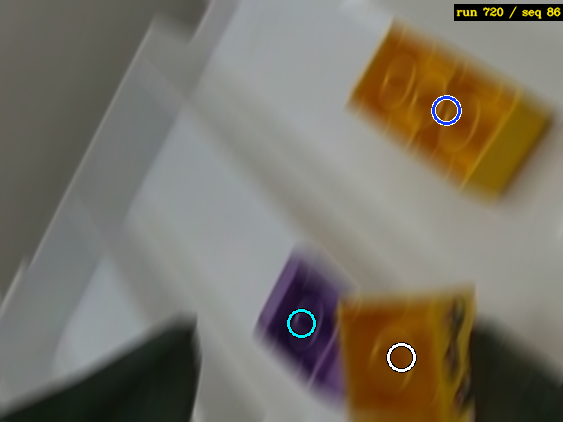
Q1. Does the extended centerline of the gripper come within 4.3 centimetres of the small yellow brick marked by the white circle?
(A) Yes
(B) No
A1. A

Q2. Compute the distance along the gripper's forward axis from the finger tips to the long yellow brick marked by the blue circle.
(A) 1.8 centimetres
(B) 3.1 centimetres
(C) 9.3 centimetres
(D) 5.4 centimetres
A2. C

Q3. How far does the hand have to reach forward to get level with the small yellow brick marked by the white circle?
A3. 0.7 centimetres.

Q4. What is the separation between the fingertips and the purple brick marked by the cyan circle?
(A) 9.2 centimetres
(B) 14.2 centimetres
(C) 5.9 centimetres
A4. A

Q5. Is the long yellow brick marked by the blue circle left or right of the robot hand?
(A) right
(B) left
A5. A

